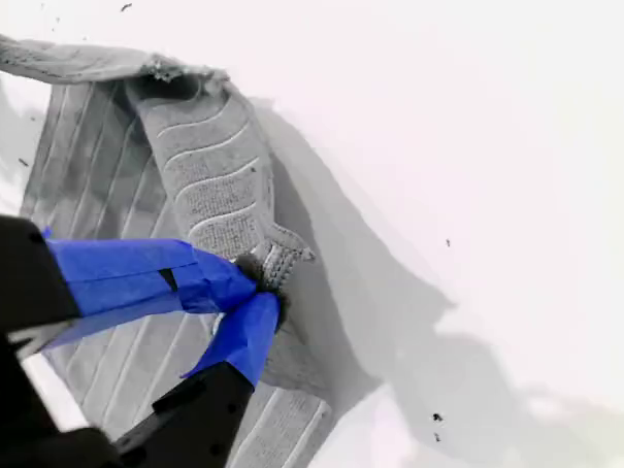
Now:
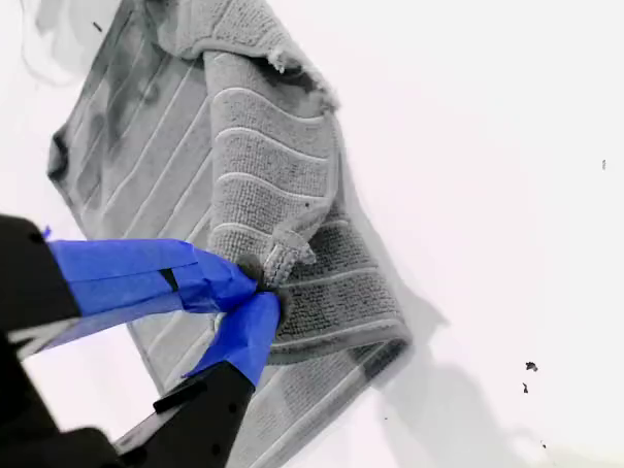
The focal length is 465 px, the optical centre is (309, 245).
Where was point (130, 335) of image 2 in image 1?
hidden
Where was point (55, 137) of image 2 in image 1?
out of view
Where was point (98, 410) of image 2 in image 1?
out of view
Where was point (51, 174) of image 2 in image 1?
out of view
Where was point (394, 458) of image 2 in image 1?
out of view
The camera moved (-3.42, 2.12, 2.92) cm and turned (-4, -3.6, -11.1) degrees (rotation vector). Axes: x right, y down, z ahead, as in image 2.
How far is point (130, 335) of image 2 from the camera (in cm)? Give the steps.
Same point in image 1: hidden, so can't triangulate
Depth by eye ≈ 31.0 cm
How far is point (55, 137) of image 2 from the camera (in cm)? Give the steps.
Same point in image 1: out of view, so can't triangulate
Depth by eye ≈ 36.5 cm
